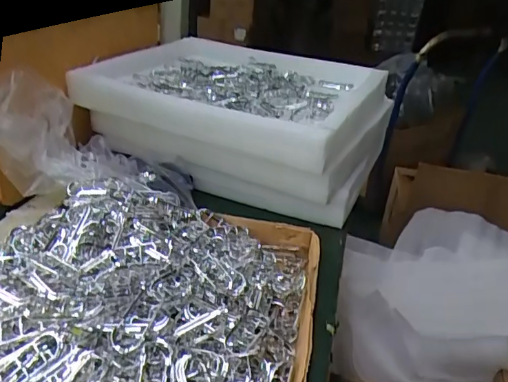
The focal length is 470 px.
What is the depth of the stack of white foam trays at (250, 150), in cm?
68.0
